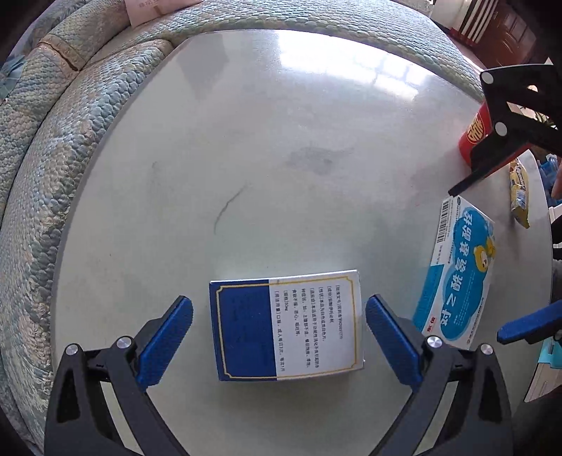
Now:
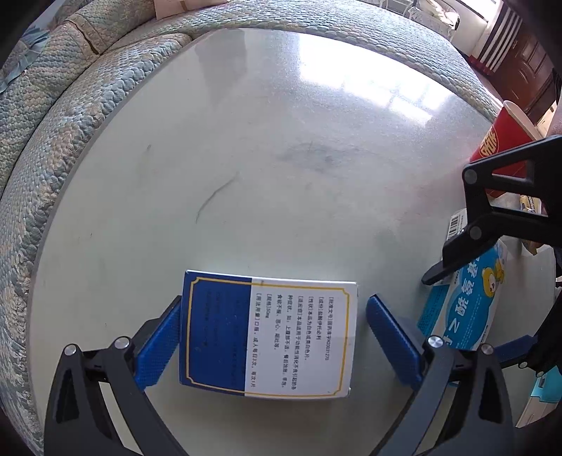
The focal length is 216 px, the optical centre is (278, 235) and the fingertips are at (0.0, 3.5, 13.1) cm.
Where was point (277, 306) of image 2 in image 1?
[293, 299]
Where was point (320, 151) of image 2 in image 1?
[319, 153]
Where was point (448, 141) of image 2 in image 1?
[435, 128]
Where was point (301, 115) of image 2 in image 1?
[297, 119]
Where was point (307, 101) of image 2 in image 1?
[300, 103]
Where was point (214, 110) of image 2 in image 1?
[210, 120]
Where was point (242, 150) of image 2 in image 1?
[246, 159]
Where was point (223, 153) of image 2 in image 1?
[229, 164]
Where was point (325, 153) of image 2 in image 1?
[323, 155]
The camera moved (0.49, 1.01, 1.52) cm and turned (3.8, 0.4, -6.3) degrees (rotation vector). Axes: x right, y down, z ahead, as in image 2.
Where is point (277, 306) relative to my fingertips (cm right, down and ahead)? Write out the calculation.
In image 1: (293, 299)
Lens distortion: small
Corrected for the turn = (293, 299) rotated by (-3.8, -0.4, 6.3) degrees = (284, 316)
Parallax in y = 316 - 306 = 10 px
Pixels from centre = 316 - 235 = 81 px
Depth = (focal length * move down - pixels from centre * move ahead) / parallax = (216 * 1.01 - 81 * 1.52) / 10 = (218.16 - 123.12) / 10 = 95.04 / 10 = 9.5 cm
Right of the camera = (x - centre x) * depth / focal length = (277 - 278) * 9.5 / 216 = 0.0 cm
Down from the camera = (y - centre y) * depth / focal length = (306 - 235) * 9.5 / 216 = 3.1 cm
From the fingertips = (right, down, depth) - fingertips = (0.0, 3.1, 9.5) - (0.0, 3.5, 13.1) = (0.0, -0.4, -3.6) cm
Between the fingers? maybe
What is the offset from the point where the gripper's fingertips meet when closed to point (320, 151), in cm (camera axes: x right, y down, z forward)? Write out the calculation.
In image 1: (319, 153)
Lens distortion: small
Corrected for the turn = (319, 153) rotated by (-3.8, -0.4, 6.3) degrees = (324, 174)
Parallax in y = 174 - 151 = 23 px
Pixels from centre = 174 - 235 = -61 px
Depth = (focal length * move down - pixels from centre * move ahead) / parallax = (216 * 1.01 - (-61) * 1.52) / 23 = (218.16 - (-92.72)) / 23 = 310.88 / 23 = 13.5 cm
Right of the camera: about 2.8 cm
Down from the camera: about -5.7 cm
From the fingertips = (right, down, depth) - fingertips = (2.8, -5.7, 13.5) - (0.0, 3.5, 13.1) = (2.8, -9.2, 0.4) cm
Between the fingers? no
